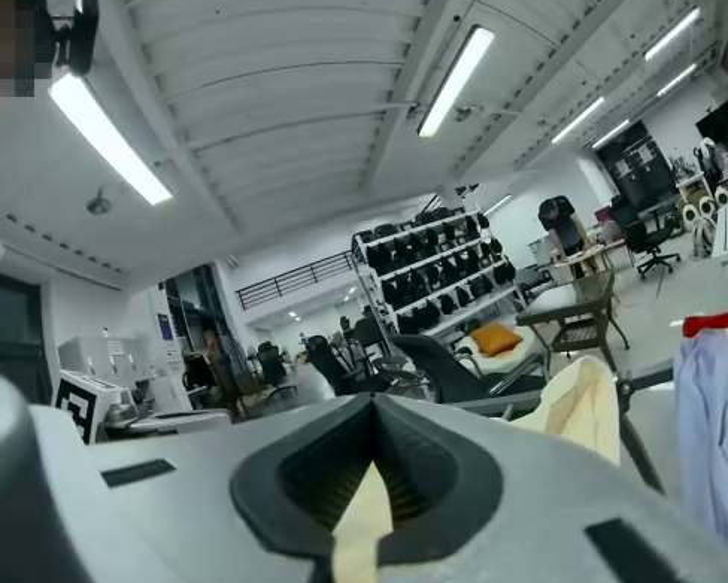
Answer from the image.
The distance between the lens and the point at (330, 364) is 2.387 m.
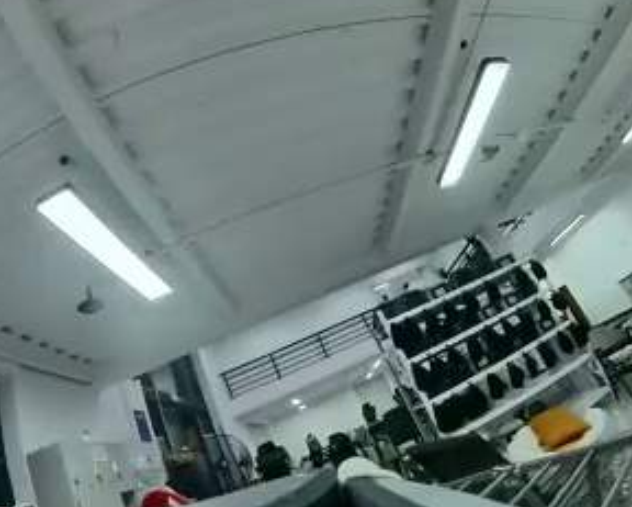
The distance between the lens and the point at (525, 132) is 2.813 m.
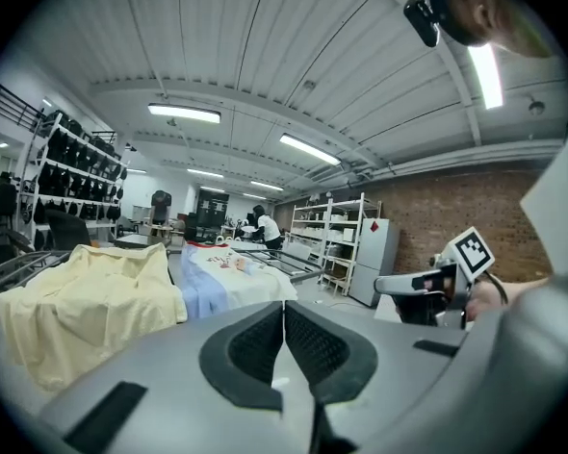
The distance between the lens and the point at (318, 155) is 2.524 m.
